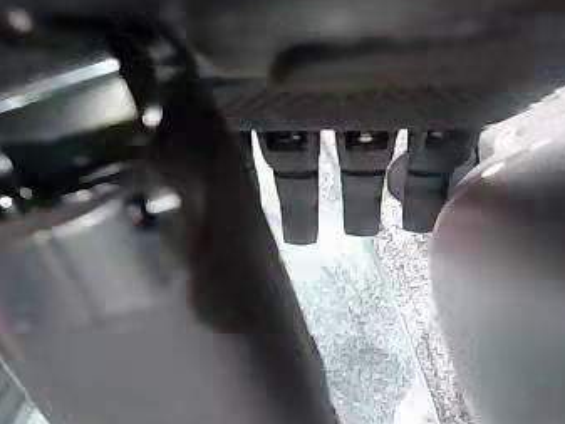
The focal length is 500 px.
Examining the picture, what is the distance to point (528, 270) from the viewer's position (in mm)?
95

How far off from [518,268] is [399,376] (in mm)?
583

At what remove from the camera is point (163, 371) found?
2.46 inches

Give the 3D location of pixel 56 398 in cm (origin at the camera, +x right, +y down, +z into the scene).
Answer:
(-2.9, 2.4, 6.5)

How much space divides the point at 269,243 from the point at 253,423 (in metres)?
0.03

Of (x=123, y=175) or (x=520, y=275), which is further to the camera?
(x=520, y=275)

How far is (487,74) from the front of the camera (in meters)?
0.06

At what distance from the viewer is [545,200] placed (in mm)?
98

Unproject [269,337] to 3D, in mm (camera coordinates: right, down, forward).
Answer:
(-2, 18, 70)

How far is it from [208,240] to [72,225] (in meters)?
0.01

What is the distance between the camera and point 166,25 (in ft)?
0.18

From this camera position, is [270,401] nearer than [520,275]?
Yes

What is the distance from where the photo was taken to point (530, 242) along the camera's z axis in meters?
0.10

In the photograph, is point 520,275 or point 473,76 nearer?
point 473,76

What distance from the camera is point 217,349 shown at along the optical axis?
0.211 feet

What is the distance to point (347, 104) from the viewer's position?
0.07 metres

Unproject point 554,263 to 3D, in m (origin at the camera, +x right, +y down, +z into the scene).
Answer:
(0.050, 0.010, 0.090)

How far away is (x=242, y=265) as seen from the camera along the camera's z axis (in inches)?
2.61

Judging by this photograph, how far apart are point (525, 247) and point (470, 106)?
0.132ft

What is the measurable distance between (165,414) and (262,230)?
0.03 metres
